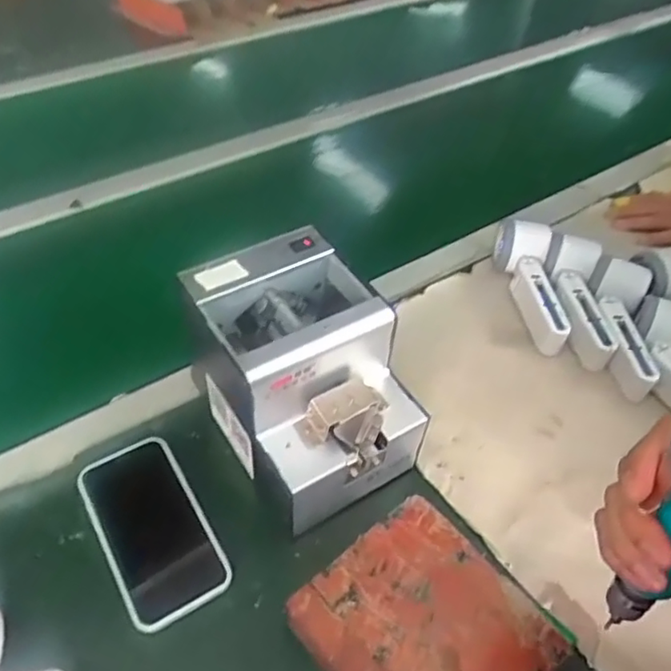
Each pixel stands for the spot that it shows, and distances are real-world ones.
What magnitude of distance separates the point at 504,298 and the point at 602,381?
134 mm

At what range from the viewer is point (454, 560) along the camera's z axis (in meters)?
0.433

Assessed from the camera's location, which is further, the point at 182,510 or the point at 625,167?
the point at 625,167

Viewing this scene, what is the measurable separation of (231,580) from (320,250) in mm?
257

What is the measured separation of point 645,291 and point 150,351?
0.652m

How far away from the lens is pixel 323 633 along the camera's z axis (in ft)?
1.294

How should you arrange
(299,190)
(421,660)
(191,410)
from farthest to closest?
(299,190)
(191,410)
(421,660)

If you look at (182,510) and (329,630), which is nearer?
(329,630)

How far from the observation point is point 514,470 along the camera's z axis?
20.69 inches

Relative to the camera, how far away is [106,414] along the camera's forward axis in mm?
548

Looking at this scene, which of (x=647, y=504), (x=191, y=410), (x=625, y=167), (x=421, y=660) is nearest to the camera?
(x=647, y=504)

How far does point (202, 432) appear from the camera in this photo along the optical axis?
0.535 meters

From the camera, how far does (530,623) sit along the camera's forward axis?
40.7 centimetres

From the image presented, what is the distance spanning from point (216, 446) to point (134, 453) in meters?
0.067

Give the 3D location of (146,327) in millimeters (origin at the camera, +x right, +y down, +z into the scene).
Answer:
(-270, -12, 871)

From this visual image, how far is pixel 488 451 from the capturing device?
1.763ft

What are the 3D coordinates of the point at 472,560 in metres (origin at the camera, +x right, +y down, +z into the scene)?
(0.097, 0.160, 0.434)

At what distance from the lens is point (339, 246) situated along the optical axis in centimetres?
163.2

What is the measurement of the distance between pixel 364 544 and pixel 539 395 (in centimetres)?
24.3

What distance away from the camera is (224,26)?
1150 mm

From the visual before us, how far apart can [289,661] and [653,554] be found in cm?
25.4

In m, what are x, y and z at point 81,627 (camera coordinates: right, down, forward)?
(-0.177, 0.203, 0.425)

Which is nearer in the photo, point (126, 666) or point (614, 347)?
point (126, 666)
